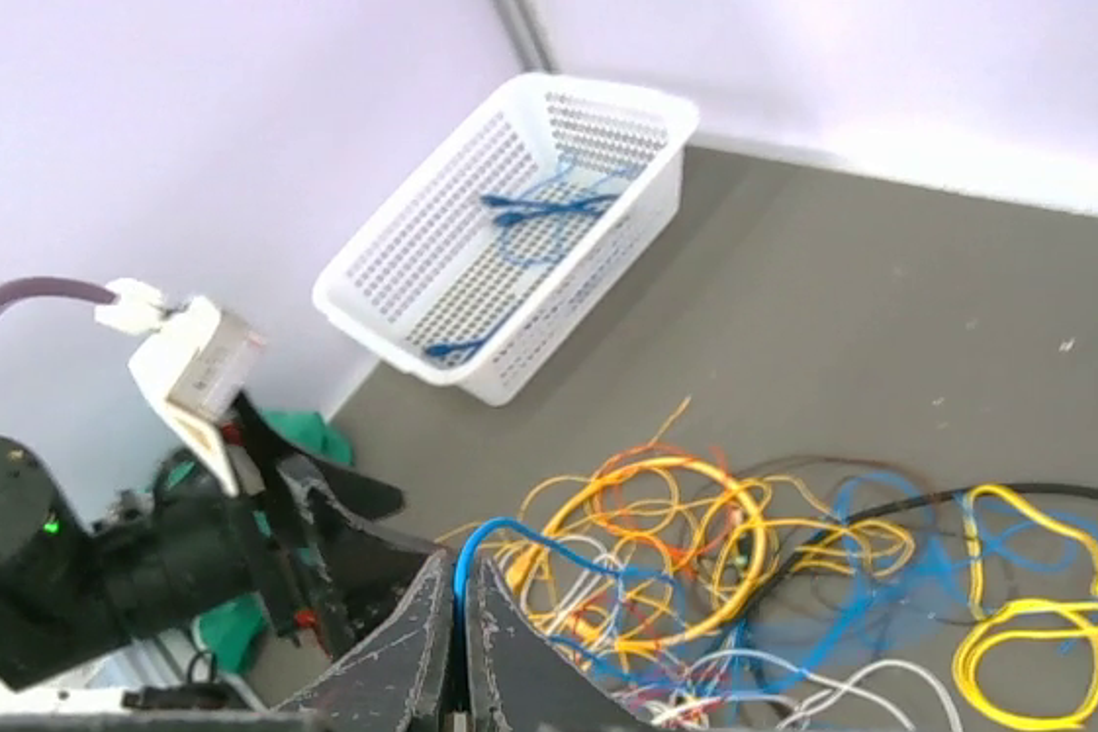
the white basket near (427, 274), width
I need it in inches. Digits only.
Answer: 13.8
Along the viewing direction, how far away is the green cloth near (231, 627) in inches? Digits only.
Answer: 27.5
